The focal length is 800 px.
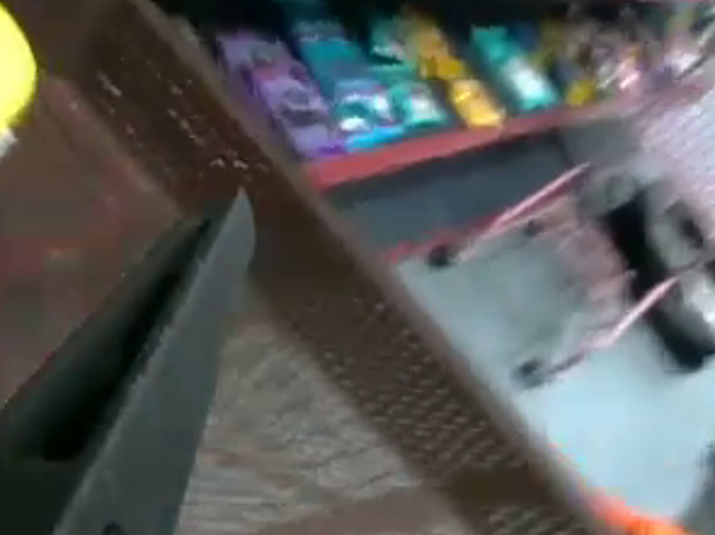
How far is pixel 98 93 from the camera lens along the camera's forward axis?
1.722ft

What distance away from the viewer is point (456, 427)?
1.592 ft

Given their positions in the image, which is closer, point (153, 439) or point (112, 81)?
point (153, 439)

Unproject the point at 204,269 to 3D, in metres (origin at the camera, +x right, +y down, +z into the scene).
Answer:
(-0.018, 0.000, 0.107)

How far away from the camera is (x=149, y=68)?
51.0cm

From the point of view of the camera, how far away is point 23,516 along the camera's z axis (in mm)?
73

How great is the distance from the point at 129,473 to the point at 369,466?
0.43m

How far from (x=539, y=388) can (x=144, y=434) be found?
1737 mm

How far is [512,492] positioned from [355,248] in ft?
0.58

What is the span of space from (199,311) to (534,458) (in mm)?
408

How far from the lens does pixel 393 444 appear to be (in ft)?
1.65

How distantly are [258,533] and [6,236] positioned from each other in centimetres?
20.8

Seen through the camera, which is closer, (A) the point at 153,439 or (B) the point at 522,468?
(A) the point at 153,439

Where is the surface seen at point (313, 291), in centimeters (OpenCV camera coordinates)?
(-2.2, 1.5, 49.7)

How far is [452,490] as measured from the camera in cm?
49.6

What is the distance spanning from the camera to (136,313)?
9.9cm

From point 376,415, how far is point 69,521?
1.430ft

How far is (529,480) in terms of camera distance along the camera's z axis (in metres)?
0.48

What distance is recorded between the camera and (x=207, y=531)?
430 mm

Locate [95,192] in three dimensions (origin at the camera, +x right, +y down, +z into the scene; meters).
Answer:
(-0.150, -0.045, 0.509)
